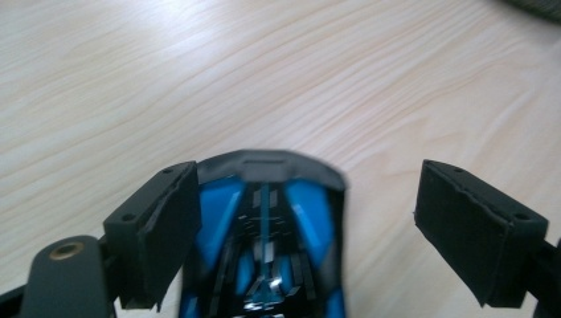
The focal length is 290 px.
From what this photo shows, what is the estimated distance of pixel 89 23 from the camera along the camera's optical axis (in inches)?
7.37

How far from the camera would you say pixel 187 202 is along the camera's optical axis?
0.281ft

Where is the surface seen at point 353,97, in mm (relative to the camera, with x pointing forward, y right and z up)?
(182, 46, 39)

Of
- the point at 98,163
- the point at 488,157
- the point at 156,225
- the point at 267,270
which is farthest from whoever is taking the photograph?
the point at 488,157

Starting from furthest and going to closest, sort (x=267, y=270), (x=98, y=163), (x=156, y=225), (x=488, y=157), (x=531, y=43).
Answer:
(x=531, y=43) → (x=488, y=157) → (x=98, y=163) → (x=267, y=270) → (x=156, y=225)

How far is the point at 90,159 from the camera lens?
0.483 ft

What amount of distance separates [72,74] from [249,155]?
0.426 ft

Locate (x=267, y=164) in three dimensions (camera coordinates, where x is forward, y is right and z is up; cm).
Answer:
(11.4, -0.5, -0.2)

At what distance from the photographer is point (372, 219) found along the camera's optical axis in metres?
0.148

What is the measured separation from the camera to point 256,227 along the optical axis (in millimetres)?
99

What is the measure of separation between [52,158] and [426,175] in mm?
172

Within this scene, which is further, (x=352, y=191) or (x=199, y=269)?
(x=352, y=191)

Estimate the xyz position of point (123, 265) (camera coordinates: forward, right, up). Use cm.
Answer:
(6.4, -3.5, -2.4)

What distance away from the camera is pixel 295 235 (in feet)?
0.320

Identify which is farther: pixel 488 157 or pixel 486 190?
pixel 488 157

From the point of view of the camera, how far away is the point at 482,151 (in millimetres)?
173

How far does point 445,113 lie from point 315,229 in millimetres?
137

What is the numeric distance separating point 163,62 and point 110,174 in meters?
0.077

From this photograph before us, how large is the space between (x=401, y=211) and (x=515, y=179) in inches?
3.02

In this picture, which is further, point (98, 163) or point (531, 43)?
point (531, 43)

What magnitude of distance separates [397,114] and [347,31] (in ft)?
0.247

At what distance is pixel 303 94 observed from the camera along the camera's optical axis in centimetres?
17.9

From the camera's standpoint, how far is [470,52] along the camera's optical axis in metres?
0.211
